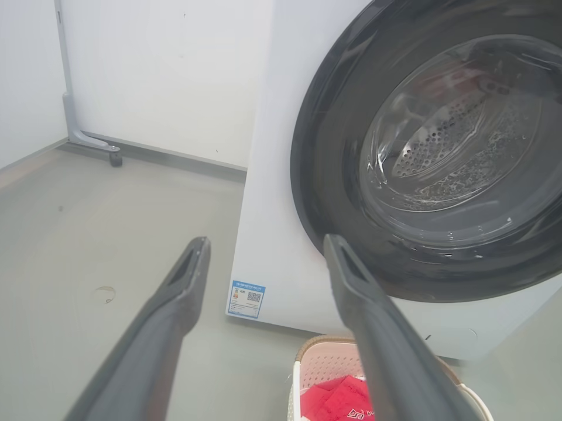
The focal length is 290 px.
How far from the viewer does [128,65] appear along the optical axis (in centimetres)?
101.3

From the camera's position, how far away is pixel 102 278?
26.78 inches

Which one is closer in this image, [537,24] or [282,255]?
[537,24]

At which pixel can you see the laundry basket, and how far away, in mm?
(322, 365), 540 mm

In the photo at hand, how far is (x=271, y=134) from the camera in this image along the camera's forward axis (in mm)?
410

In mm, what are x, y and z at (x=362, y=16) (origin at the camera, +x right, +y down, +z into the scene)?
(88, -209, 315)

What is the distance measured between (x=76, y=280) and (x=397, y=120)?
0.76m

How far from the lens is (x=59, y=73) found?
1011mm

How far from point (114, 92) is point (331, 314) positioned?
109.9 centimetres

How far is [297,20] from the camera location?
0.34 meters

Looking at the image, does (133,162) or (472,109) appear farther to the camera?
(133,162)

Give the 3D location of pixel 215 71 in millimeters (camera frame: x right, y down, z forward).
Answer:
(-226, -481, 998)

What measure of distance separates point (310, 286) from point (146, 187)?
0.80 metres

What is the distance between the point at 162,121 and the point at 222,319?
828 mm

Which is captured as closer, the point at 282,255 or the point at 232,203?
the point at 282,255

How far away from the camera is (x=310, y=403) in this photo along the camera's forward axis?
1.599 ft

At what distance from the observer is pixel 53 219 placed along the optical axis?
0.82 meters

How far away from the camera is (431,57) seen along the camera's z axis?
1.149 feet
